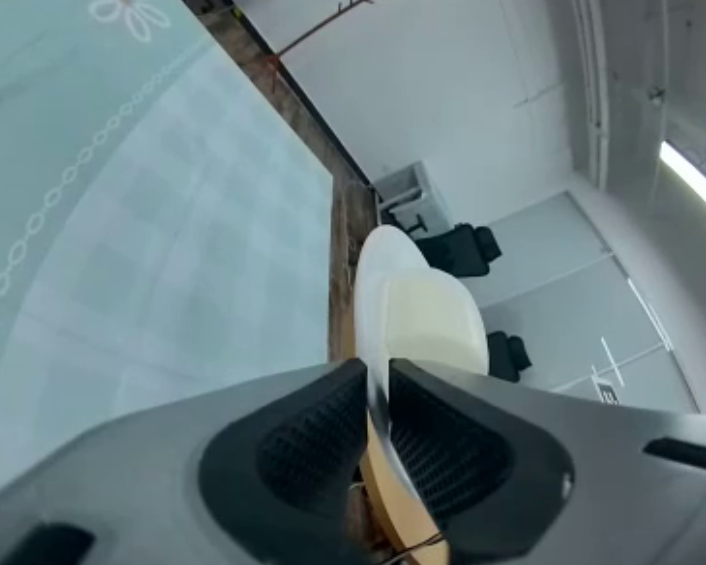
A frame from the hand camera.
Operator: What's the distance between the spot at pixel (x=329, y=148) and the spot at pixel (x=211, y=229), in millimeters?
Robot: Approx. 2641 millimeters.
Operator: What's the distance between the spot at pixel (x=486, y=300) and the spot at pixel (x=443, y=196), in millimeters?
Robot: Approx. 1340 millimeters.
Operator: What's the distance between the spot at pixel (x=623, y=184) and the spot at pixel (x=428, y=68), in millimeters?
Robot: Approx. 2725 millimeters.
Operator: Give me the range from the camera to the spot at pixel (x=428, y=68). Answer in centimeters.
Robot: Approx. 209.7 centimeters.
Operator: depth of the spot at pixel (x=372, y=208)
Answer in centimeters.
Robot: Approx. 313.4 centimeters.
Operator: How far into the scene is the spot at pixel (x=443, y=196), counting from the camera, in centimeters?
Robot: Approx. 332.5 centimeters.
